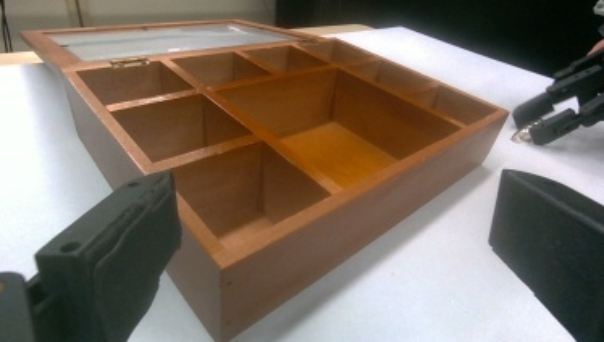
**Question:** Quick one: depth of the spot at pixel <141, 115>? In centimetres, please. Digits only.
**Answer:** 20.0

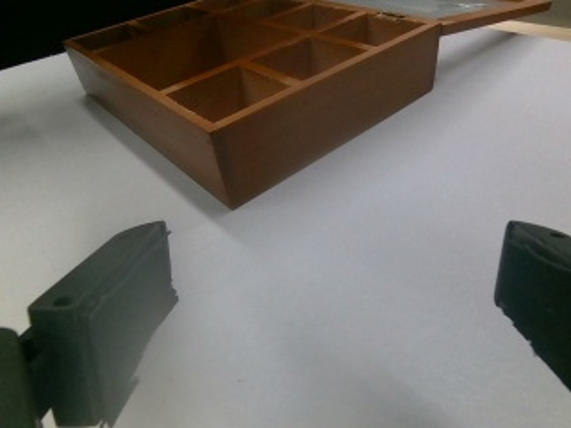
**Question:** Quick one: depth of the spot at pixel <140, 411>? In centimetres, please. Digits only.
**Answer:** 14.1

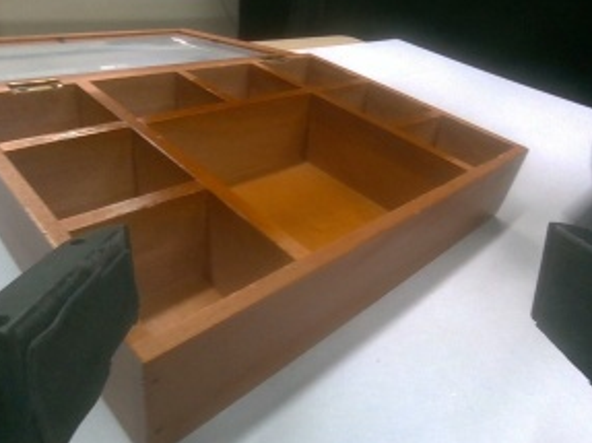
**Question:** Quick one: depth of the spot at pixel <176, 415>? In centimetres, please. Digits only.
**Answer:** 13.8

